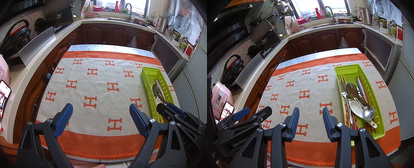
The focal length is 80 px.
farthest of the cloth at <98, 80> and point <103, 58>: point <103, 58>
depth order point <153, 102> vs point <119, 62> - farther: point <119, 62>
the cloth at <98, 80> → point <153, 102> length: 24.4 cm
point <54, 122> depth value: 6.9 cm
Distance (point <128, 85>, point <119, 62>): 15.5 cm
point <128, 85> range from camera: 32.9 cm
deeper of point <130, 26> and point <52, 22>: point <130, 26>
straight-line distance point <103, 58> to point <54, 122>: 41.2 cm
